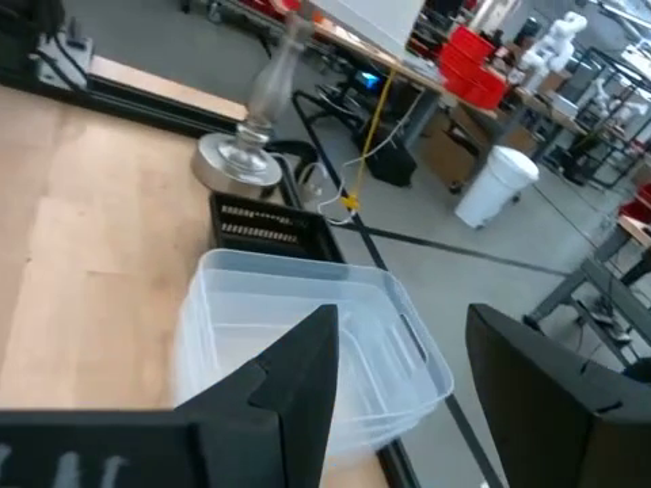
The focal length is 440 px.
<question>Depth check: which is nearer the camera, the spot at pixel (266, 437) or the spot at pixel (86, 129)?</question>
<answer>The spot at pixel (266, 437)</answer>
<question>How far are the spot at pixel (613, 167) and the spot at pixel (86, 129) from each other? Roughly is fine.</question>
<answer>Roughly 613cm</answer>
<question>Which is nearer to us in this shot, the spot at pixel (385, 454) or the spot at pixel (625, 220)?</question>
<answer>The spot at pixel (385, 454)</answer>
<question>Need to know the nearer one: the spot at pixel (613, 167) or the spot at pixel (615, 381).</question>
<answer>The spot at pixel (615, 381)</answer>
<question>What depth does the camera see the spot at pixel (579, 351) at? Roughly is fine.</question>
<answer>Roughly 237cm</answer>
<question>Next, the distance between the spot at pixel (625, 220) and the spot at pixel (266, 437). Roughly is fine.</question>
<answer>Roughly 263cm</answer>
